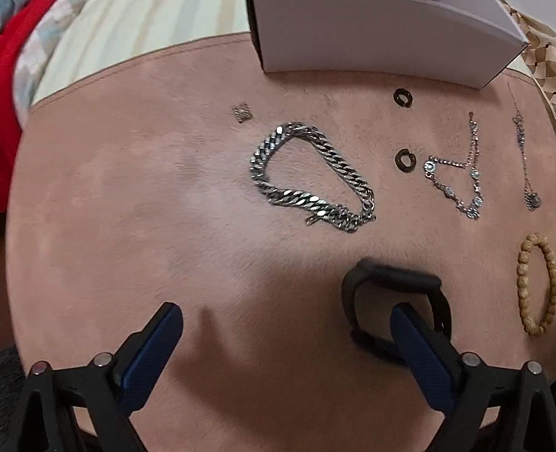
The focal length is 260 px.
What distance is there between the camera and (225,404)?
13.0cm

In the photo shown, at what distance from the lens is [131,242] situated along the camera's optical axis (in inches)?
5.71

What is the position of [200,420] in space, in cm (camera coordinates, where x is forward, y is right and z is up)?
(12.9, -5.1, -12.5)

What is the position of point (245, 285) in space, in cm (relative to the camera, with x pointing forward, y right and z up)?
(13.8, -1.8, -3.2)

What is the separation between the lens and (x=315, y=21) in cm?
11.2

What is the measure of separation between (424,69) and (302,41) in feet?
0.297

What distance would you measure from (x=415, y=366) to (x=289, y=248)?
8.7 centimetres

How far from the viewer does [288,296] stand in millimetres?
137

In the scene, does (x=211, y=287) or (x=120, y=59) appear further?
(x=120, y=59)

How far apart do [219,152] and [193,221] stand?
1.70 inches

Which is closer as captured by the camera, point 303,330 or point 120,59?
point 303,330

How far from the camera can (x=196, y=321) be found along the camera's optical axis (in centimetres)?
13.7

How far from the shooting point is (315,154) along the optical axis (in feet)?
0.475

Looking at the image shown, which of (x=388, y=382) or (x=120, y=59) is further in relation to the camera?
(x=120, y=59)

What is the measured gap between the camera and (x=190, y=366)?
13.4 cm

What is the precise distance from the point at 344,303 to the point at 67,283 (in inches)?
7.65

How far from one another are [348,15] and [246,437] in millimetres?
260

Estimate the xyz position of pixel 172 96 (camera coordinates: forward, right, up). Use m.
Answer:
(0.156, -0.074, 0.090)

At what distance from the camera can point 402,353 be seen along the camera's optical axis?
93 mm

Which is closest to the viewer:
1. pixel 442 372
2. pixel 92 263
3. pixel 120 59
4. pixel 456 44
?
pixel 442 372

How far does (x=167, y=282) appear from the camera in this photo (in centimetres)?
14.1

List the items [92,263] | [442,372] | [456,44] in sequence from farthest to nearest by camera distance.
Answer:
[92,263], [456,44], [442,372]

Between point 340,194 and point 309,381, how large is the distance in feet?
0.356
